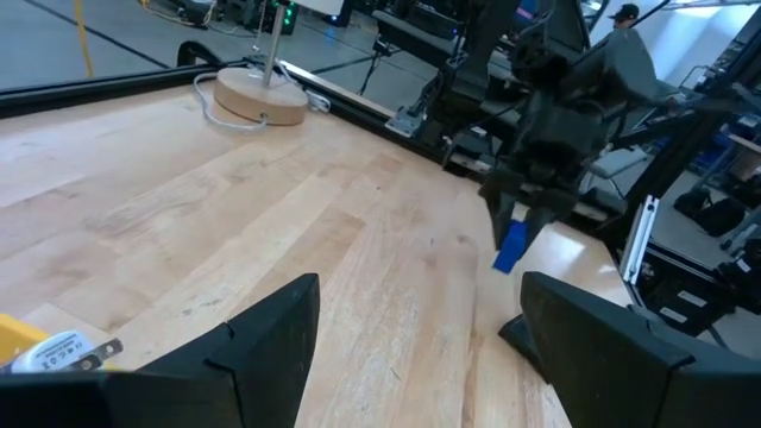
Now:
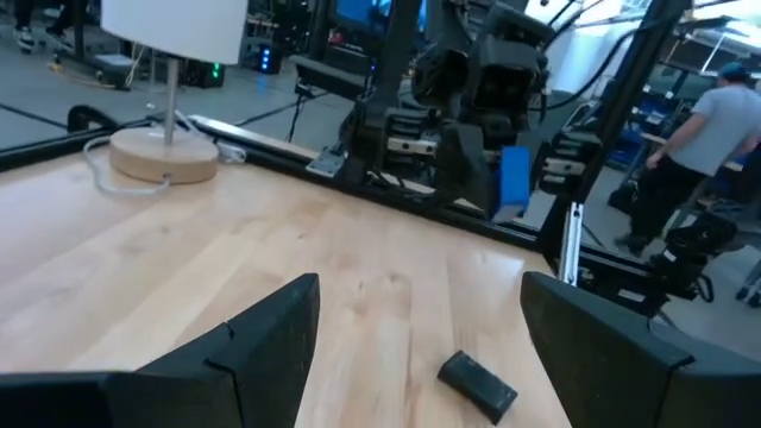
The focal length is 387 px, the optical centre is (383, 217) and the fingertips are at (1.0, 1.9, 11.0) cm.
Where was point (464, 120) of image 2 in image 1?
[562, 105]
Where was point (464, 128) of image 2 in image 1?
[559, 112]
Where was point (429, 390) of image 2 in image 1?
[491, 344]
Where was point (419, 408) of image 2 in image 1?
[480, 357]
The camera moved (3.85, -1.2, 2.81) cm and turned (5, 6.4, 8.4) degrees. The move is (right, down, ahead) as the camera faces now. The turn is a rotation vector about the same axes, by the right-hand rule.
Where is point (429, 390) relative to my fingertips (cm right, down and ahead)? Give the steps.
Same point in image 1: (491, 344)
Lens distortion: small
Corrected for the turn = (491, 344) rotated by (-5, -6.4, -8.4) degrees = (468, 364)
Disparity in x = 468 - 429 = 39 px
Pixels from centre = 468 - 383 = 85 px
Depth = (focal length × move right - pixels from centre × move ahead) / disparity = (387 × 3.85 - 85 × 2.81) / 39 = (1489.95 - 238.85) / 39 = 1251.1 / 39 = 32.1 cm
Right of the camera = (x - centre x) × depth / focal length = (429 - 383) × 32.1 / 387 = 3.8 cm
Down from the camera = (y - centre y) × depth / focal length = (390 - 217) × 32.1 / 387 = 14.3 cm
From the fingertips = (right, down, depth) - fingertips = (3.8, 14.3, 32.1) - (1.0, 1.9, 11.0) = (2.8, 12.4, 21.1) cm
Between the fingers? no
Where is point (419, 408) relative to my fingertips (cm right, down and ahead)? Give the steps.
Same point in image 1: (480, 357)
Lens distortion: small
Corrected for the turn = (480, 357) rotated by (-5, -6.4, -8.4) degrees = (460, 379)
Disparity in x = 460 - 419 = 41 px
Pixels from centre = 460 - 383 = 77 px
Depth = (focal length × move right - pixels from centre × move ahead) / disparity = (387 × 3.85 - 77 × 2.81) / 41 = (1489.95 - 216.37) / 41 = 1273.58 / 41 = 31.1 cm
Right of the camera = (x - centre x) × depth / focal length = (419 - 383) × 31.1 / 387 = 2.9 cm
Down from the camera = (y - centre y) × depth / focal length = (408 - 217) × 31.1 / 387 = 15.3 cm
From the fingertips = (right, down, depth) - fingertips = (2.9, 15.3, 31.1) - (1.0, 1.9, 11.0) = (1.9, 13.4, 20.1) cm
Between the fingers? no
